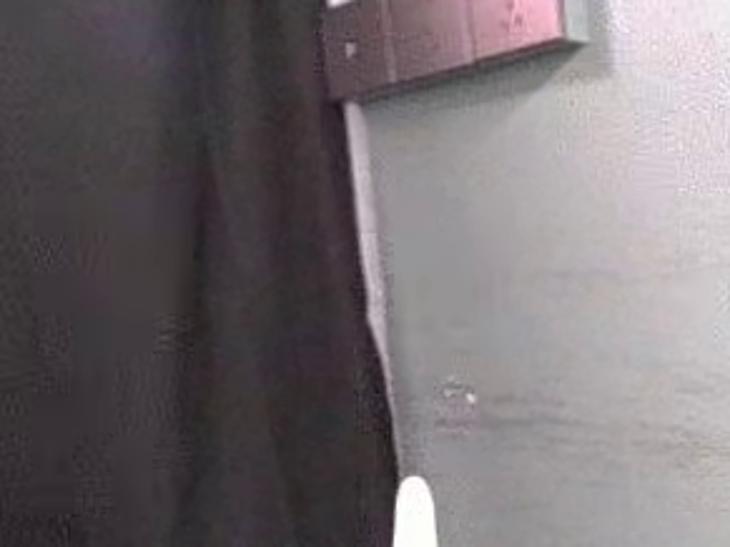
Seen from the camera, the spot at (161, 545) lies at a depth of 90.7 cm.
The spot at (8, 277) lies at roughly 84.2 cm from the camera.
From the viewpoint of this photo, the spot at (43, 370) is 86.0 cm away.
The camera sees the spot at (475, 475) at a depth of 91.6 cm.
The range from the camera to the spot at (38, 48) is 85.2 cm.
